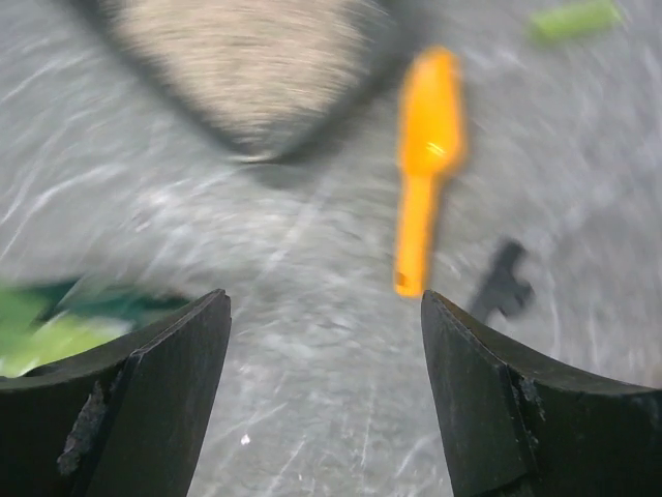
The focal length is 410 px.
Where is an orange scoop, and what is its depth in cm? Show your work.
Position in the image: (432, 140)
Edge pixels: (429, 250), (436, 47)
Span in pixels = sqrt((436 - 429)^2 + (250 - 47)^2) = 203 px
True span ≈ 18.9 cm
Distance from the camera = focal length * true span / span in pixels = 410 * 18.9 / 203 = 38.2 cm
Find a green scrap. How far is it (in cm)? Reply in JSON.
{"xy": [573, 20], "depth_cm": 39.3}
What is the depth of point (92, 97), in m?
0.451
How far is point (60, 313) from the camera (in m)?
0.314
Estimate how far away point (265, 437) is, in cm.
39.9
